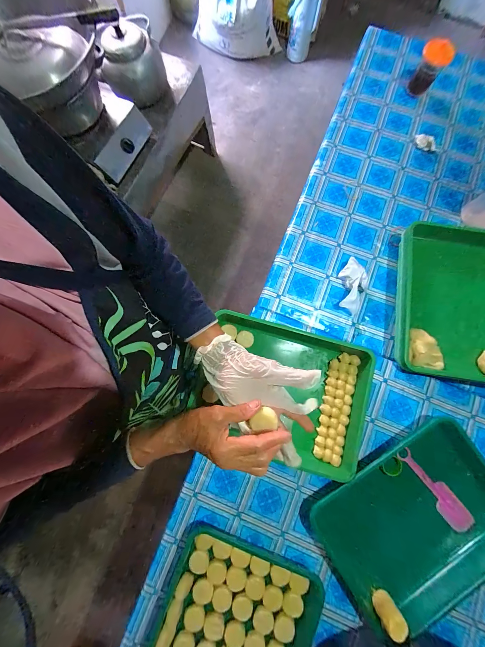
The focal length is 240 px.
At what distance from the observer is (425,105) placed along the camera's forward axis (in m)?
0.703

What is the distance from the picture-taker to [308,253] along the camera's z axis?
2.139 ft

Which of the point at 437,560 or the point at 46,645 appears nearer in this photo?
the point at 437,560

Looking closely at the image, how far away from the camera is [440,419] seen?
52.9cm

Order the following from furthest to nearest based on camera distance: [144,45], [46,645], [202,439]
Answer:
[46,645], [144,45], [202,439]

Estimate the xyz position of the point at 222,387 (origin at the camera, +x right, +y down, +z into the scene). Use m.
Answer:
(-0.029, 0.094, 0.360)

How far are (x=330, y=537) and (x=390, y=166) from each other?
0.935 metres

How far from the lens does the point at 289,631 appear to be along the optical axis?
0.467 meters

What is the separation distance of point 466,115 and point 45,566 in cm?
240.4

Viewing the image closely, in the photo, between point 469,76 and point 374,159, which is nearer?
point 374,159

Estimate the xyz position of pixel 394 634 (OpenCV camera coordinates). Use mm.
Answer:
(265, 543, 430)

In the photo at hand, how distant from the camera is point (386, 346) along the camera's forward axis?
0.604 m

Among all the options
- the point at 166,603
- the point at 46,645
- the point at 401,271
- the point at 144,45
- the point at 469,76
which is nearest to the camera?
the point at 166,603

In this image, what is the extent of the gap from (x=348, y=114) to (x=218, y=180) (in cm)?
96.8

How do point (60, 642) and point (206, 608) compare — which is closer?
point (206, 608)

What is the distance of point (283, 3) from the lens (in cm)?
148.7

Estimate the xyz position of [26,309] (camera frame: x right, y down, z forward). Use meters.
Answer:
(-0.143, -0.010, 0.160)

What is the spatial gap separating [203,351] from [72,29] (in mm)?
1068

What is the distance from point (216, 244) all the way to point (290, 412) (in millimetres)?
1348

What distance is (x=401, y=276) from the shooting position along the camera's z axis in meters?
0.636

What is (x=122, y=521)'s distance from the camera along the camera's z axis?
1.191 m

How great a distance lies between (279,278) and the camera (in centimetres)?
63.9

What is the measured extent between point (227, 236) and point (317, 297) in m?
1.070
